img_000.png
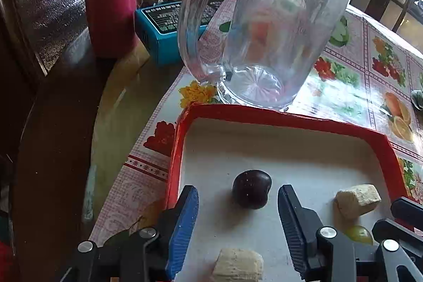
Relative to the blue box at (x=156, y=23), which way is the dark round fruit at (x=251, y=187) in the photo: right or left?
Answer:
right
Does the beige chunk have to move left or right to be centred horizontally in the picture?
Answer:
left
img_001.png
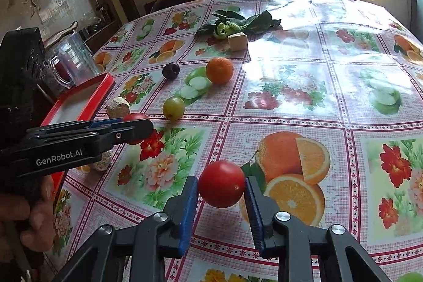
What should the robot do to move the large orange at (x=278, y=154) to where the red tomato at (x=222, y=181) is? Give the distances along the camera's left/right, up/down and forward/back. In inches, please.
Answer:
left: 1.9 in, down: 0.4 in and back: 1.8 in
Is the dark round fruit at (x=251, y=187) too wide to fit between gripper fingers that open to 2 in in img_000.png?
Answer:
no
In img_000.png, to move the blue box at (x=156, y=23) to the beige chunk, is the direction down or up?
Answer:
down
